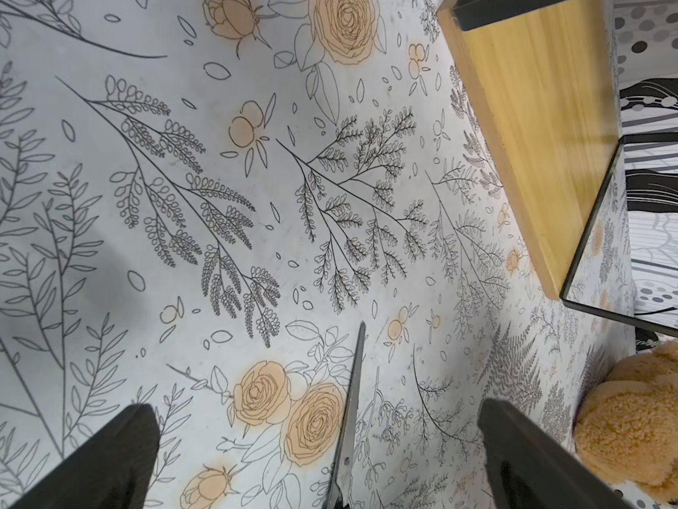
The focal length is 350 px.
Please give the horizontal and the vertical move that line up the jaws with the black scissors. Use inches.
0.7 to the right, then 4.9 down
The black scissors: still ahead of the fingertips after they advance 1 inch in the direction they face? (Y/N)
Y
